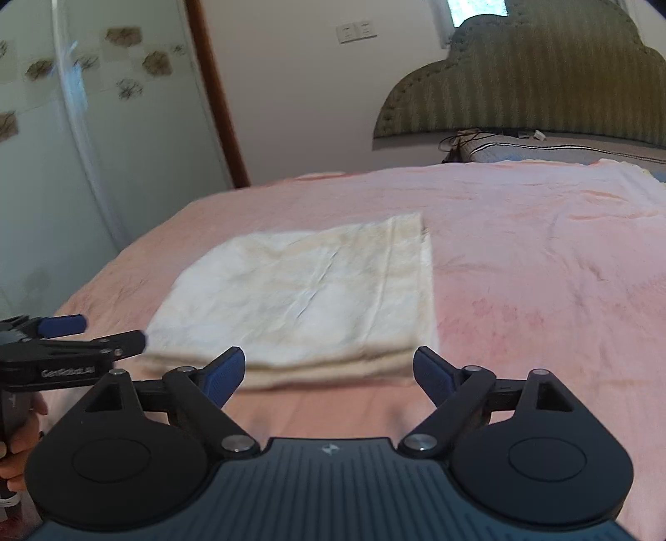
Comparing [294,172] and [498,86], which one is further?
[294,172]

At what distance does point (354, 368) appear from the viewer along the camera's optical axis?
0.210 meters

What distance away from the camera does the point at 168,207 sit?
1.197m

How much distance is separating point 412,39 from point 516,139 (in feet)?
2.123

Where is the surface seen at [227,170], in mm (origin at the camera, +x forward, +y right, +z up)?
(1609, -611, 649)

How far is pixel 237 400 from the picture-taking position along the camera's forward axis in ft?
0.757

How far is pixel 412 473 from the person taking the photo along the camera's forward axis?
0.050m

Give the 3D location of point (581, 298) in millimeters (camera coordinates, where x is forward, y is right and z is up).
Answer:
(237, 244, -13)

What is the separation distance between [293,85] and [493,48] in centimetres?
97.8

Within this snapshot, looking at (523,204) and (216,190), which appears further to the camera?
(216,190)

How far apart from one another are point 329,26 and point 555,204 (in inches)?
53.22

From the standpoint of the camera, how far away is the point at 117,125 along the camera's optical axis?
87.8 cm

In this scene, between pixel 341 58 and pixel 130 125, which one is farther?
pixel 341 58

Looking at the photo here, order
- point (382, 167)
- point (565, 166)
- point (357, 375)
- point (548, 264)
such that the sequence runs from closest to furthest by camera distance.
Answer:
point (357, 375)
point (548, 264)
point (565, 166)
point (382, 167)

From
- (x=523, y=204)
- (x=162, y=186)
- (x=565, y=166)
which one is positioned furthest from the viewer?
(x=162, y=186)

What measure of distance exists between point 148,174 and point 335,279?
1.194m

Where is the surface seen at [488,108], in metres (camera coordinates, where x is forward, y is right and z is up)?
(1.097, 0.684, 0.786)

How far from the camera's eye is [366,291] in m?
0.266

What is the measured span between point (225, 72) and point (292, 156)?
644 mm

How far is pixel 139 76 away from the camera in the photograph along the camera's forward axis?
930 mm

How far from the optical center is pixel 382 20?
3.361 feet

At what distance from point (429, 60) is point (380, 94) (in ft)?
0.957

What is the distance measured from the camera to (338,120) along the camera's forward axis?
137.2 cm
